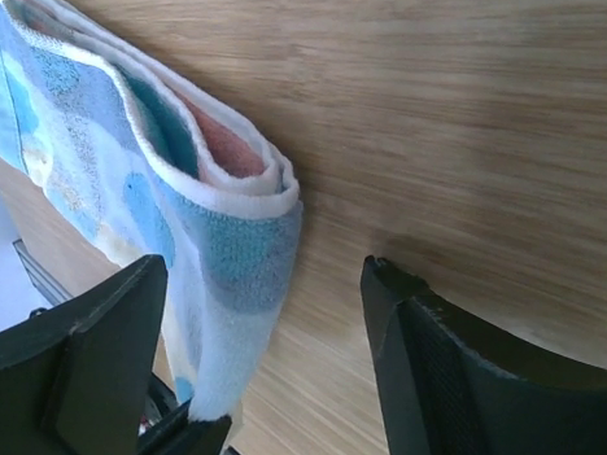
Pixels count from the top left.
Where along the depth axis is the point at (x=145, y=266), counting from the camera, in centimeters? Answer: About 12.7 centimeters
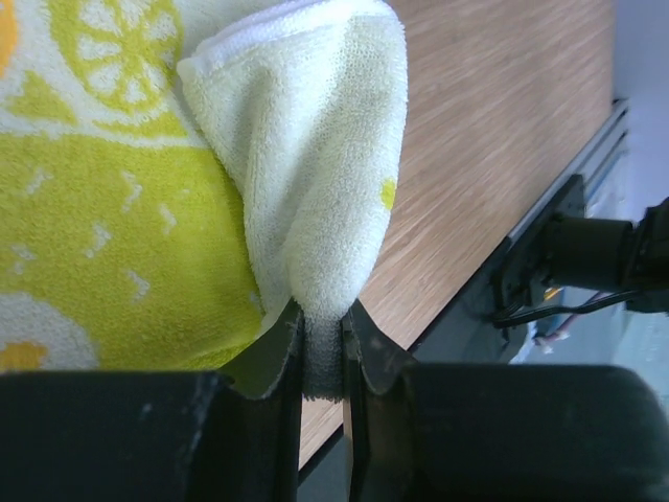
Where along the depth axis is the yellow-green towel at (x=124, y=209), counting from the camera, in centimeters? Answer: About 11.7 centimeters
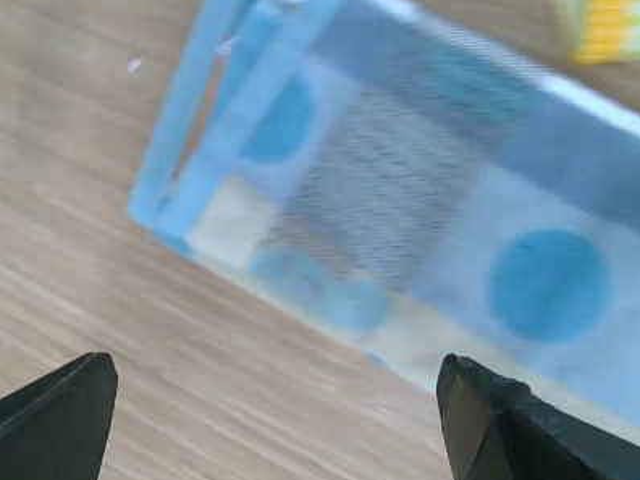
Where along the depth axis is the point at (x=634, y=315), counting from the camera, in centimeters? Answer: About 23.7 centimeters
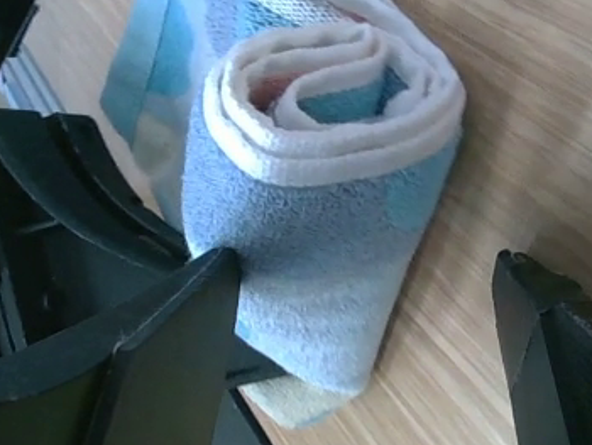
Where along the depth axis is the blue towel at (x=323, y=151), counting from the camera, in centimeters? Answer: About 13.0 centimeters
